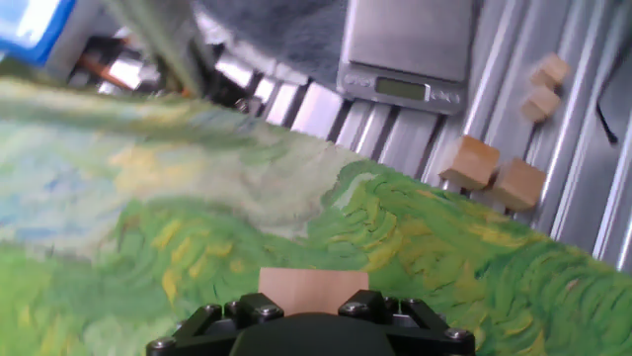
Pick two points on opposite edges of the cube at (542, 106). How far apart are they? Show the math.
Actual span: about 2.4 cm
Endpoints: (530, 94), (550, 115)
Span in pixels = sqrt((550 - 530)^2 + (115 - 94)^2) = 29 px
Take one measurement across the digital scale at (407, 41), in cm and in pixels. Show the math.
Actual span: about 10.8 cm
Endpoints: (343, 45), (469, 58)
Span in pixels = sqrt((469 - 343)^2 + (58 - 45)^2) = 127 px
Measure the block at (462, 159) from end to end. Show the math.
Actual span: about 3.9 cm
Endpoints: (446, 152), (492, 173)
Span in pixels = sqrt((492 - 446)^2 + (173 - 152)^2) = 51 px
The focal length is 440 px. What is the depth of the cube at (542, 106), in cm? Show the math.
Depth = focal length * actual span / span in pixels = 440 * 2.4 / 29 = 36.4 cm
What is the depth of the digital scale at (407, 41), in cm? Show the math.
Depth = focal length * actual span / span in pixels = 440 * 10.8 / 127 = 37.4 cm
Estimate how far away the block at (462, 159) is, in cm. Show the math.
Depth = focal length * actual span / span in pixels = 440 * 3.9 / 51 = 33.6 cm
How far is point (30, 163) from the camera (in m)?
0.350
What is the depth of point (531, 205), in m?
0.351
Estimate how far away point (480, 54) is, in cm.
40.3
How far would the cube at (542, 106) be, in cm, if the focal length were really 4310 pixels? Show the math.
Depth = focal length * actual span / span in pixels = 4310 * 2.4 / 29 = 356.7 cm
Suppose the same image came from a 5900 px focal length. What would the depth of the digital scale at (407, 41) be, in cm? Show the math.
Depth = focal length * actual span / span in pixels = 5900 * 10.8 / 127 = 501.7 cm
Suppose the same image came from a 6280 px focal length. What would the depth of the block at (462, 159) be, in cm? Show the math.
Depth = focal length * actual span / span in pixels = 6280 * 3.9 / 51 = 480.2 cm
